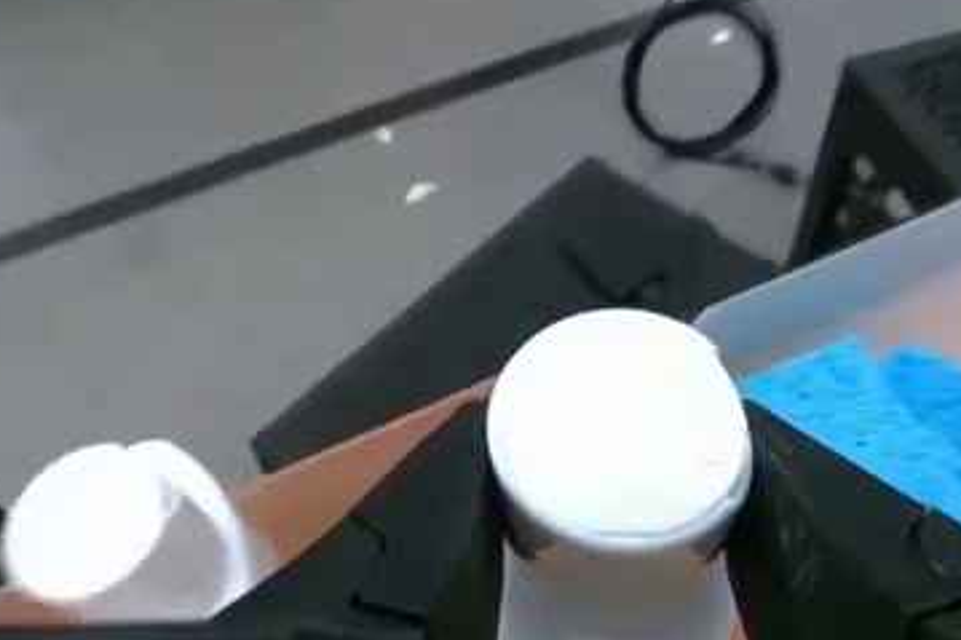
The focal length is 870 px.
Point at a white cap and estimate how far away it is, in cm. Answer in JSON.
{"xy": [617, 416], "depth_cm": 9.2}
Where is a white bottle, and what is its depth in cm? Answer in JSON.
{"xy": [129, 547], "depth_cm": 13.5}
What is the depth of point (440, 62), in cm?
180.4
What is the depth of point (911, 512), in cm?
7.4
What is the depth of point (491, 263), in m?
0.861
